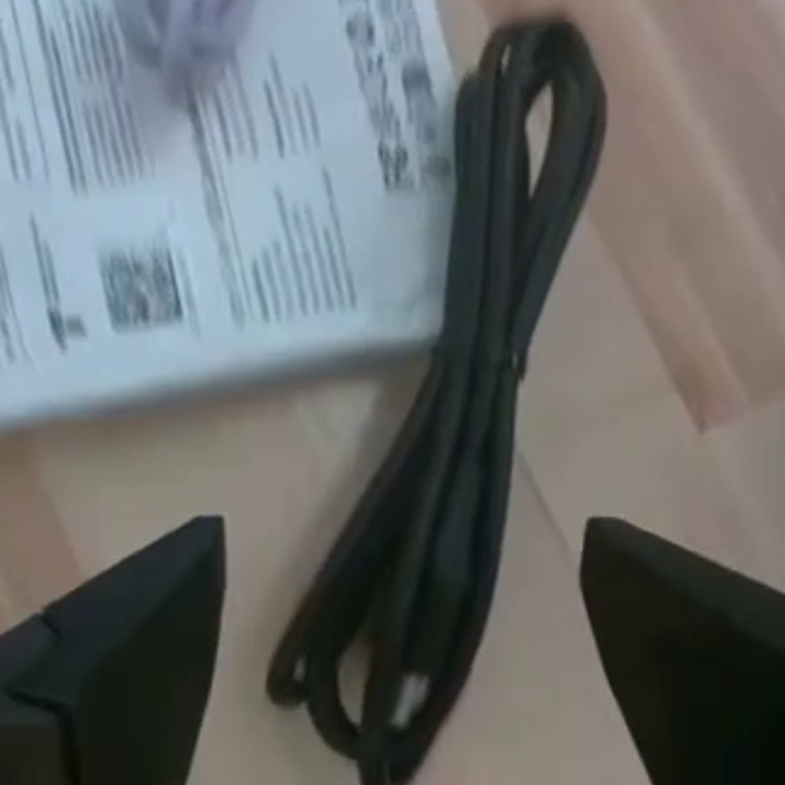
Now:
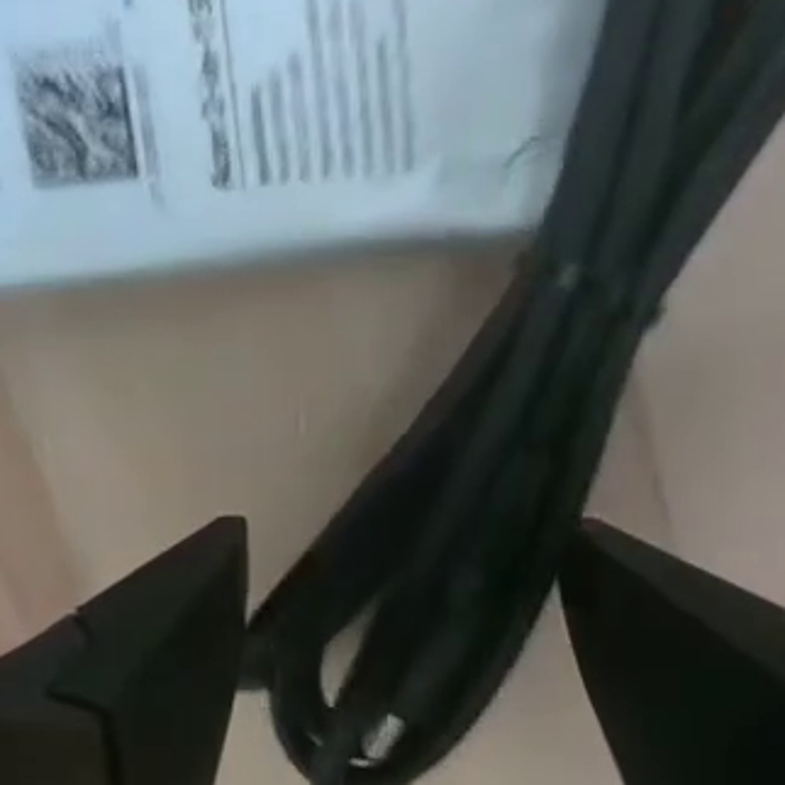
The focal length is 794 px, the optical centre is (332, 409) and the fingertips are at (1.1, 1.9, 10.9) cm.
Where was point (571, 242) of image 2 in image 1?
[466, 325]
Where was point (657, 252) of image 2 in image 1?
[516, 327]
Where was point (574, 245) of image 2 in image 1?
[468, 326]
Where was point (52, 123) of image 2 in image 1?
[124, 289]
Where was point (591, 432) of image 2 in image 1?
[503, 449]
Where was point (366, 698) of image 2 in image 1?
[388, 673]
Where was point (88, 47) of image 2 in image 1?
[147, 241]
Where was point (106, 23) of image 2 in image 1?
[158, 226]
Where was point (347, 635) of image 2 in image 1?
[355, 648]
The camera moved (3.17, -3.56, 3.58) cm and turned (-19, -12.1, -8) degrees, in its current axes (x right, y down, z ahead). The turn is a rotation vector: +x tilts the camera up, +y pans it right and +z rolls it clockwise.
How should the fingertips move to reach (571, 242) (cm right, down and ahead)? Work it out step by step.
Same point in image 1: (466, 325)
Lens distortion: small
Corrected for the turn = (466, 325) rotated by (19, 12.1, 8) degrees = (704, 59)
Disparity in y = 59 - 242 = -183 px
Pixels from centre = 59 - 409 = -350 px
Depth = (focal length × move down - pixels from centre × move ahead) / disparity = (794 × (-3.56) - (-350) × 3.58) / (-183) = (-2826.64 - (-1253)) / (-183) = -1573.64 / (-183) = 8.6 cm
Right of the camera = (x - centre x) × depth / focal length = (571 - 332) × 8.6 / 794 = 2.6 cm
Down from the camera = (y - centre y) × depth / focal length = (242 - 409) × 8.6 / 794 = -1.8 cm
Offset = (right, down, depth) - fingertips = (2.6, -1.8, 8.6) - (1.1, 1.9, 10.9) = (1.5, -3.7, -2.3) cm
Would the fingertips close on that exact spot? no
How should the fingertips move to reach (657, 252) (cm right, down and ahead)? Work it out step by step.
Same point in image 1: (516, 327)
Lens distortion: small
Corrected for the turn = (516, 327) rotated by (19, 12.1, 8) degrees = (766, 67)
Disparity in y = 67 - 252 = -185 px
Pixels from centre = 67 - 409 = -342 px
Depth = (focal length × move down - pixels from centre × move ahead) / disparity = (794 × (-3.56) - (-342) × 3.58) / (-185) = (-2826.64 - (-1224.36)) / (-185) = -1602.28 / (-185) = 8.7 cm
Right of the camera = (x - centre x) × depth / focal length = (657 - 332) × 8.7 / 794 = 3.6 cm
Down from the camera = (y - centre y) × depth / focal length = (252 - 409) × 8.7 / 794 = -1.7 cm
Offset = (right, down, depth) - fingertips = (3.6, -1.7, 8.7) - (1.1, 1.9, 10.9) = (2.5, -3.6, -2.2) cm
Would the fingertips close on that exact spot? no
